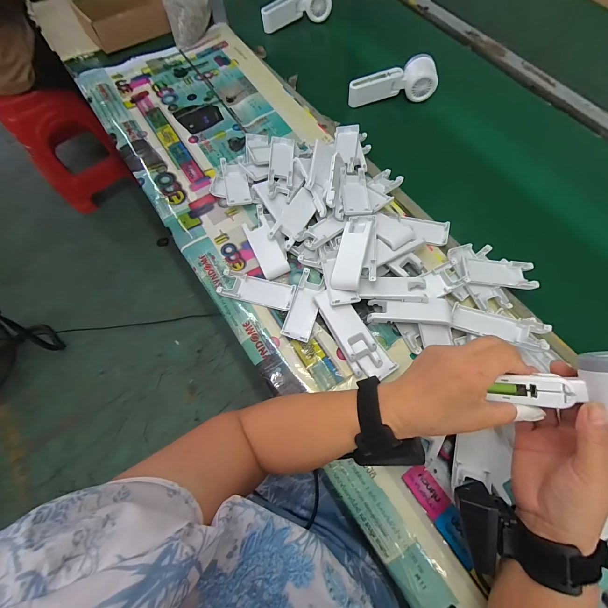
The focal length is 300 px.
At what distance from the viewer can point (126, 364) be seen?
114.1 cm

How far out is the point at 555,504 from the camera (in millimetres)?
240

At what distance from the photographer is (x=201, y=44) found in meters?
0.654

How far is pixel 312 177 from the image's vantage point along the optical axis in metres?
0.446

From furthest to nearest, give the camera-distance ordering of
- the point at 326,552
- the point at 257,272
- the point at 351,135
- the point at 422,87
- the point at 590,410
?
the point at 422,87, the point at 351,135, the point at 257,272, the point at 326,552, the point at 590,410

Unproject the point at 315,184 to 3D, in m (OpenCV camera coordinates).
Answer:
(0.017, -0.181, 0.456)

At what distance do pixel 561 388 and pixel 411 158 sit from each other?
462 mm

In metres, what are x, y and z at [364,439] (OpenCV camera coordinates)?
(0.056, 0.125, 0.278)

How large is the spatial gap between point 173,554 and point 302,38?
96.0cm

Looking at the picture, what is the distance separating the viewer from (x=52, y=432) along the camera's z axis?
3.483 ft

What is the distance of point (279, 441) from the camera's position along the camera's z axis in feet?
1.045

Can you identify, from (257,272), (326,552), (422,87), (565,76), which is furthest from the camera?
(565,76)

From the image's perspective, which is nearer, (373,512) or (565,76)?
(373,512)

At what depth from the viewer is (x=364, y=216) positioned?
0.435 m

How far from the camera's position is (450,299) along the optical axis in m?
0.423

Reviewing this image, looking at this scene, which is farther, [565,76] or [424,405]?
[565,76]

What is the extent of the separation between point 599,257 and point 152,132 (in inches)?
30.65

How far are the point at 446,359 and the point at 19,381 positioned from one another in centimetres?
137.0

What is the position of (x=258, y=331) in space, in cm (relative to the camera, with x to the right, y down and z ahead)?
(-6.2, 3.8, 40.9)

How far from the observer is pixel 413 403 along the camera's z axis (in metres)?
0.264

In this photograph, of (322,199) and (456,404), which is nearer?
(456,404)

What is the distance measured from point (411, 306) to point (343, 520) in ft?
1.098

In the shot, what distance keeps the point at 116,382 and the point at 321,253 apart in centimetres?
104.7
